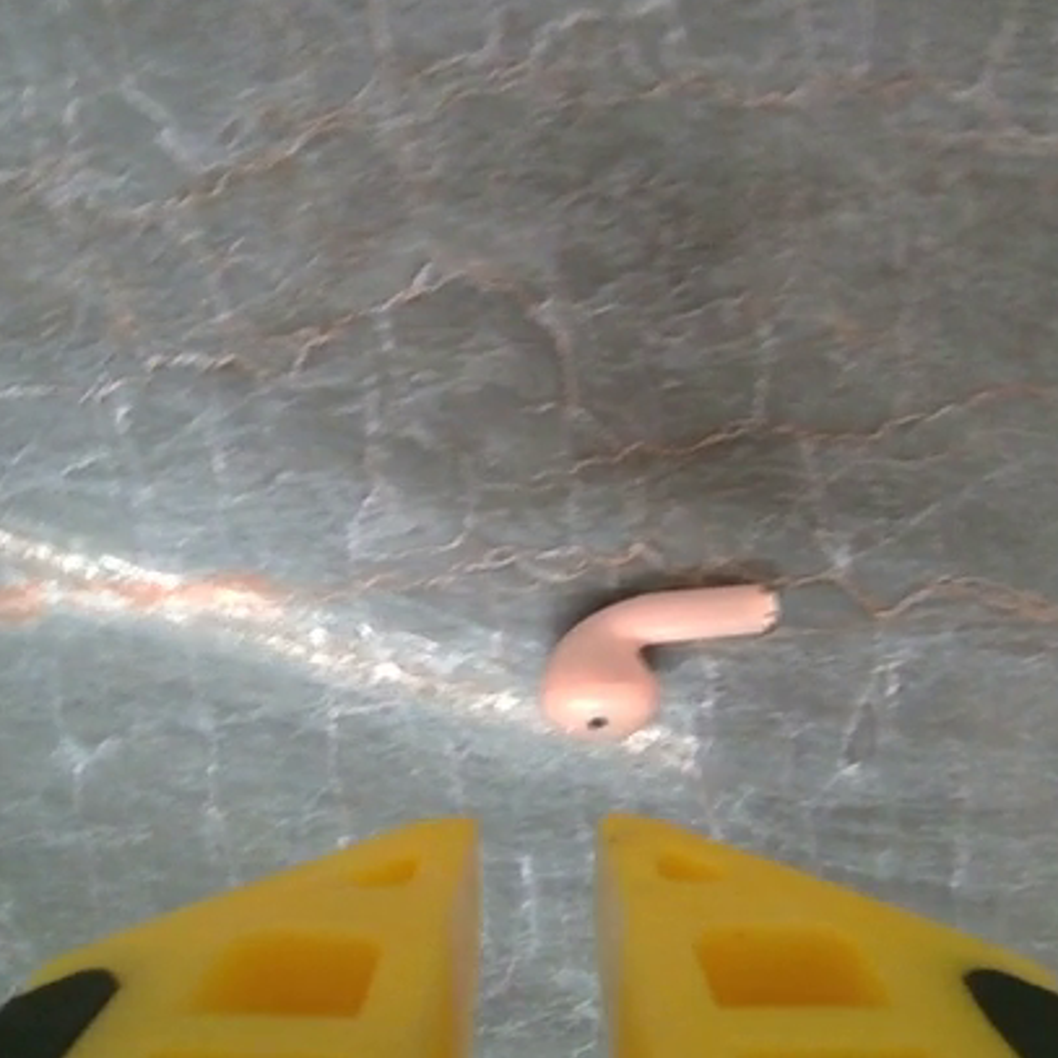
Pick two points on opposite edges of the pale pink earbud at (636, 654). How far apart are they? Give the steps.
Actual span ≈ 2.9 cm
Opposite edges: (552, 720), (727, 585)
Span in pixels = √((727 - 552)² + (720 - 585)²) = 221 px
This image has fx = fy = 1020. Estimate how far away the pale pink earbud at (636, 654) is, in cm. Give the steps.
Distance = focal length · actual span / span in pixels = 1020 · 2.9 / 221 = 13.4 cm
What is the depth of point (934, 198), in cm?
11.8
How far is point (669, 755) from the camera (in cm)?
14.1
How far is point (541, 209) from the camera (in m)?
0.122
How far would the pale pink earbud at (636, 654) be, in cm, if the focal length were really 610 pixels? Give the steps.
Distance = focal length · actual span / span in pixels = 610 · 2.9 / 221 = 8.0 cm
